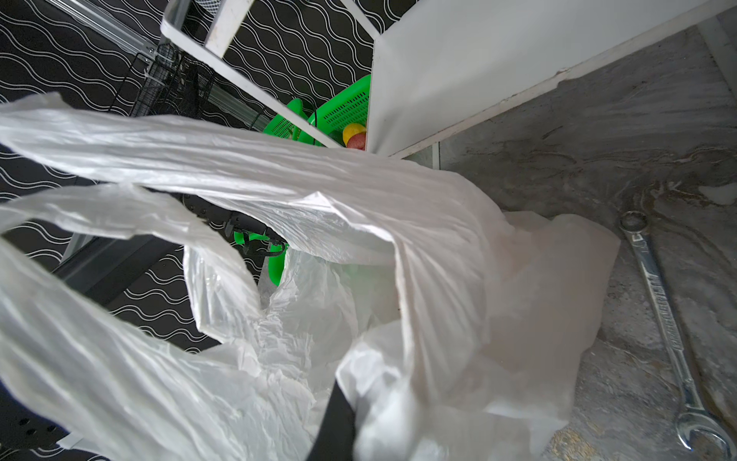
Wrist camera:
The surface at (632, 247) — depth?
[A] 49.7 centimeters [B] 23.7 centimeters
[B] 23.7 centimeters
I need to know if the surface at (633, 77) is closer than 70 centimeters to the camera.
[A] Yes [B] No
[A] Yes
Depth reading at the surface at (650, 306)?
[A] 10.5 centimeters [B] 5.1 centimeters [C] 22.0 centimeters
[C] 22.0 centimeters
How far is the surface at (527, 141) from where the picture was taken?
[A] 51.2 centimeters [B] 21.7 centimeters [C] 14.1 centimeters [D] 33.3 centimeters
[D] 33.3 centimeters
